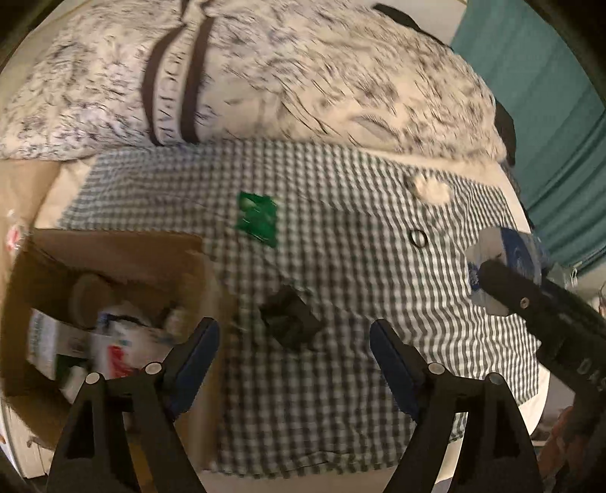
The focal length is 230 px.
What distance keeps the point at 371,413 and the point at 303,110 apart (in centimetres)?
48.7

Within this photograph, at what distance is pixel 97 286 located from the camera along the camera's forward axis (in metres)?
0.242

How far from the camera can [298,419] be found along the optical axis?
9.28 inches

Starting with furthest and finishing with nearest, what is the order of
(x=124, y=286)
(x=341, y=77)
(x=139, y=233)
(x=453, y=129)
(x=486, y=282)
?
(x=453, y=129) > (x=341, y=77) > (x=124, y=286) > (x=139, y=233) > (x=486, y=282)

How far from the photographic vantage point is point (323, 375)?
26.2 centimetres

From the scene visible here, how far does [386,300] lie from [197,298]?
258 millimetres

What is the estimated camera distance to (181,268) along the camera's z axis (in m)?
0.208

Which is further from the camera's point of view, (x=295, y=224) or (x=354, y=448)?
(x=295, y=224)

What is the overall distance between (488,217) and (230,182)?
56.4 centimetres

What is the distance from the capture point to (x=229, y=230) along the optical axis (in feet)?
1.077

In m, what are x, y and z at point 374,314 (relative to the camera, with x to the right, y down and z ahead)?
(0.110, 0.076, 0.301)

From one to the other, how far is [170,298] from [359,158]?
1.345ft

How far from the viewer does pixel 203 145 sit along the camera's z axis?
378 millimetres

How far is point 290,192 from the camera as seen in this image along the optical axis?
14.58 inches

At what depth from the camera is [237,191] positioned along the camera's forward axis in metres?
0.358

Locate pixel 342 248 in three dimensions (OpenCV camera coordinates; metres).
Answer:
(0.071, -0.016, 0.338)
